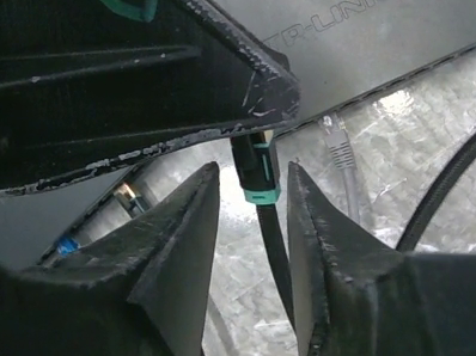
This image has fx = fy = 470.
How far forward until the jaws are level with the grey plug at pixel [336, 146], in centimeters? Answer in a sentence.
Measured along the approach axis, the fingertips are short of the grey plug at pixel [336, 146] by 8.1 centimeters.
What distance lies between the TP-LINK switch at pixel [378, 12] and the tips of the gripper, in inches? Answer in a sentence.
Right now, the TP-LINK switch at pixel [378, 12] is 6.1 inches from the gripper tips.
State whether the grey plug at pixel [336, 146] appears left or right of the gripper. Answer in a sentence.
Compared with the jaws, the grey plug at pixel [336, 146] is off to the right.
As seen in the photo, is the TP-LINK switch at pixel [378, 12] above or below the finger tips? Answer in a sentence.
In the photo, the TP-LINK switch at pixel [378, 12] is above the finger tips.
